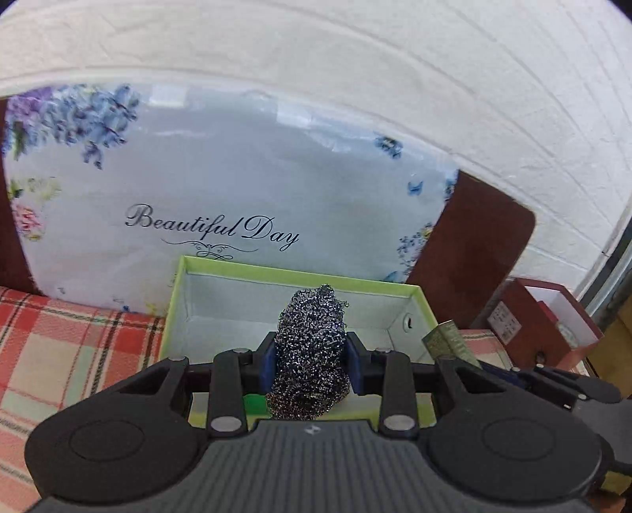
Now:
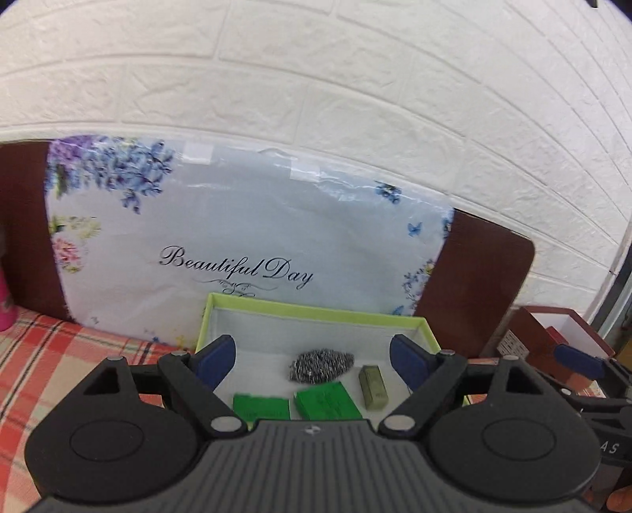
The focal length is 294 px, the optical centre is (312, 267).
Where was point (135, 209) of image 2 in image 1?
[97, 164]
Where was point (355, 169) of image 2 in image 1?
[351, 117]
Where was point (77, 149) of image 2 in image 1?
[35, 103]
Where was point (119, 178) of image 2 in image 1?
[79, 130]
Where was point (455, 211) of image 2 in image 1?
[459, 173]
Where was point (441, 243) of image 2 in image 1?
[442, 206]
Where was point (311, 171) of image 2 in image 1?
[300, 116]
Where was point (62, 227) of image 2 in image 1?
[21, 191]
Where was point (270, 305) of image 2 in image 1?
[249, 269]
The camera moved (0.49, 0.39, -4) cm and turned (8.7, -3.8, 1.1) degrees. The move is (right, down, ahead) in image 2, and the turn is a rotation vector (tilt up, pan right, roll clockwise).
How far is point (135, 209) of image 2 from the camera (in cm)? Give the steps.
Match in image 1: (97, 164)
Lens distortion: too large to triangulate
Depth ≈ 26.2 cm
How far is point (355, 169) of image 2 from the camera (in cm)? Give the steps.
Match in image 1: (351, 117)
Lens distortion: too large to triangulate
Depth ≈ 30.4 cm
